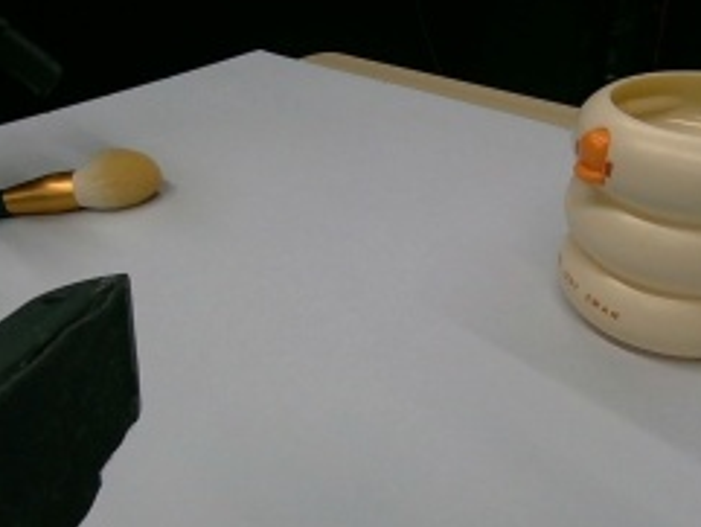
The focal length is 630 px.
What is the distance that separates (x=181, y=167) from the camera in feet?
1.563

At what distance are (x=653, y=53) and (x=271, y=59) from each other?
1465 mm

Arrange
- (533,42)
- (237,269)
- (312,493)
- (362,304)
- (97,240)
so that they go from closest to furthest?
1. (312,493)
2. (362,304)
3. (237,269)
4. (97,240)
5. (533,42)

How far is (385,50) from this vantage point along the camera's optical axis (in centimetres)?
140.3

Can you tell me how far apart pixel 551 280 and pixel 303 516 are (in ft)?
0.561

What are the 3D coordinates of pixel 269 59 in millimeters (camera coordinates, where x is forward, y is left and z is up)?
(698, 89, 225)

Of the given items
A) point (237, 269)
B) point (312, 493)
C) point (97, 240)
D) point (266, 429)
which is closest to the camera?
point (312, 493)

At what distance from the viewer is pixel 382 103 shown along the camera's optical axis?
0.551m

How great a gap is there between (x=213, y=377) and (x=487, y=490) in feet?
0.419

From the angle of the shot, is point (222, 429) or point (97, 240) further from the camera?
point (97, 240)

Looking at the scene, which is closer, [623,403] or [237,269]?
[623,403]

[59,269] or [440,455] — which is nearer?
[440,455]

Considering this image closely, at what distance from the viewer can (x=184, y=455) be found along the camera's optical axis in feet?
0.809

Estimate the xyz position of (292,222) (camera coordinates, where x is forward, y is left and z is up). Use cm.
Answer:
(39.0, 3.5, 2.5)

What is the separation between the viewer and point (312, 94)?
58.7 centimetres

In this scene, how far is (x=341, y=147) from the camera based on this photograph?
483 millimetres

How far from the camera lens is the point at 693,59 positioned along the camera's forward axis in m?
1.653

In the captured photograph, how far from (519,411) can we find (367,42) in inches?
48.19

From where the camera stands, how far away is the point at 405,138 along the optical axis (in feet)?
1.596

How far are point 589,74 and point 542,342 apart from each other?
5.052 feet

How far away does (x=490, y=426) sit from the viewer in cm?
24.2

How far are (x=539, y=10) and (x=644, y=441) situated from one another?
1473 mm

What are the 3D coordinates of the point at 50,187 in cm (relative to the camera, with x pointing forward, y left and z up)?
(41.7, 19.3, 4.9)
